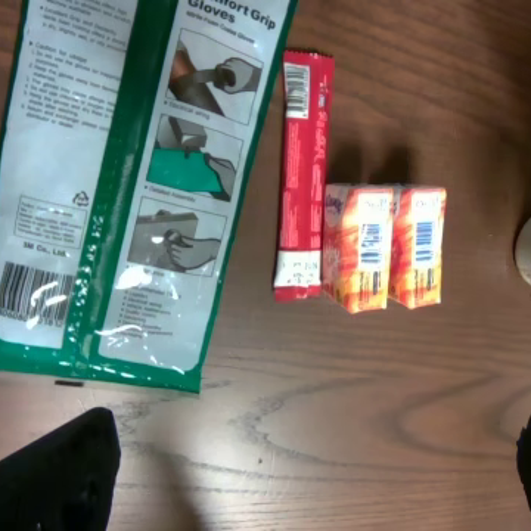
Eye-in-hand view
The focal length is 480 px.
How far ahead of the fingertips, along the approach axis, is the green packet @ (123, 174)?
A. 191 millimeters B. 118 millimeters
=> A
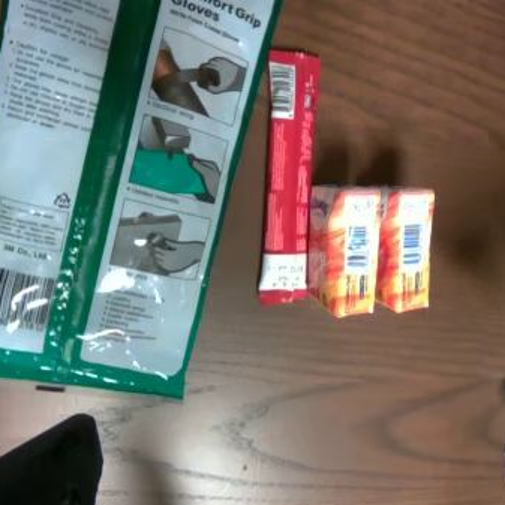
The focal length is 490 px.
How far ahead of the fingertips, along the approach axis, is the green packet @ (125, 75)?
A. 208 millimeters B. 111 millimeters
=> A
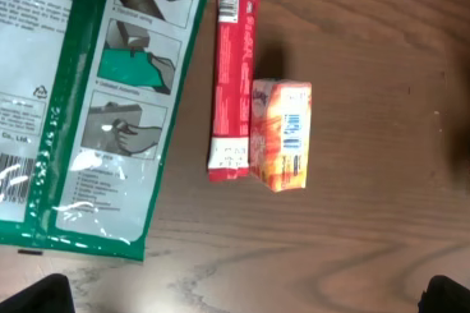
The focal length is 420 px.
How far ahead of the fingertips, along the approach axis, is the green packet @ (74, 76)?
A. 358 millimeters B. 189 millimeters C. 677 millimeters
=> B
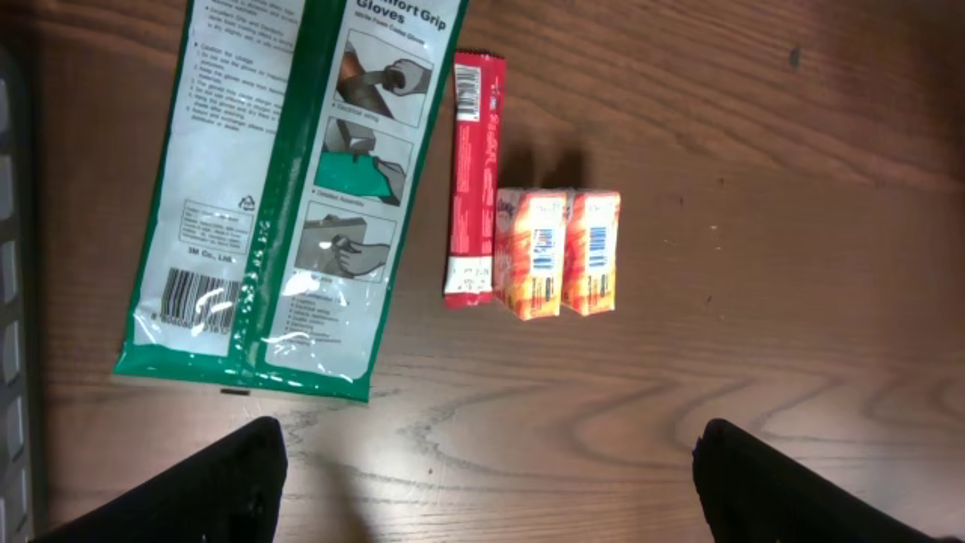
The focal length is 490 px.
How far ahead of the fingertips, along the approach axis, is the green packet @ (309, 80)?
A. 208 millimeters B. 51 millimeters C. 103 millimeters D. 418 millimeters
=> A
